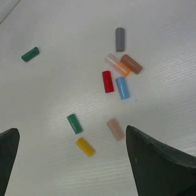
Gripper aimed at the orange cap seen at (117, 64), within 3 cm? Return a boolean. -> False
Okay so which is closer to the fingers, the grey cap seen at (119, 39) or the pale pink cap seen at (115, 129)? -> The pale pink cap.
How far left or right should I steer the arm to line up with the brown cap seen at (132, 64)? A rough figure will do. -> Right 8 cm.
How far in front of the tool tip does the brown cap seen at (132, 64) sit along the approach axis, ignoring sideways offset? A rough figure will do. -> Approx. 12 cm.
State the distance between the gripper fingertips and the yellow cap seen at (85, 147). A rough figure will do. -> Approx. 14 cm.
